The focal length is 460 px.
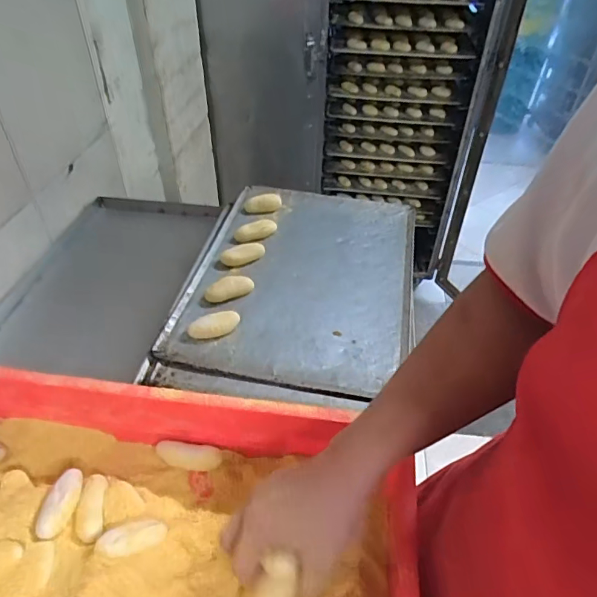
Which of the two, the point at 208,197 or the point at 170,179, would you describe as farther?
the point at 208,197

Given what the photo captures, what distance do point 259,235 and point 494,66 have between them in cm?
116.6

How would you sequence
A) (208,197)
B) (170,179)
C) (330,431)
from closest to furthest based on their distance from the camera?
(330,431) → (170,179) → (208,197)

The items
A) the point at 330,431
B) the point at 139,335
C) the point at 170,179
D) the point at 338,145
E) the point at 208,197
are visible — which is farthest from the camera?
the point at 338,145

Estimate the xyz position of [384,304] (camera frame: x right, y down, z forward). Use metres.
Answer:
(0.131, 0.010, 0.705)

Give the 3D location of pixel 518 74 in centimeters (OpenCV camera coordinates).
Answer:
(66.8, -68.1, 140.9)

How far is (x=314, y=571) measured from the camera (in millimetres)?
375

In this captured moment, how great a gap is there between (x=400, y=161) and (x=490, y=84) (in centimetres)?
42.2

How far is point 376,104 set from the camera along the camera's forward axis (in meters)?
1.72

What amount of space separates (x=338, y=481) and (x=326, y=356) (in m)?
0.25

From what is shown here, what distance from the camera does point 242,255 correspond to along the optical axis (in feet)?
2.49

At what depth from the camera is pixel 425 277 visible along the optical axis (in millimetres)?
2116

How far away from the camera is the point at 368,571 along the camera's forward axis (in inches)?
17.30

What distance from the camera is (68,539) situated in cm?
44.3

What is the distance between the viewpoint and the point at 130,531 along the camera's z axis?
44.8 centimetres

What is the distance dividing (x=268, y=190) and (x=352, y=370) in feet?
1.45

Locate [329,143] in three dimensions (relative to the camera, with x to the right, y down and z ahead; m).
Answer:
(0.120, -0.608, 1.821)

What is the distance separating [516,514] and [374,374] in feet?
1.11

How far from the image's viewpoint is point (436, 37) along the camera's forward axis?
1.57m

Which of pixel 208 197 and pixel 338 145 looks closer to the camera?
pixel 208 197

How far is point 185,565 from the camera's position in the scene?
0.45 m

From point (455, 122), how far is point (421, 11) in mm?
378

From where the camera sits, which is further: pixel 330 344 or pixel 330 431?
pixel 330 344
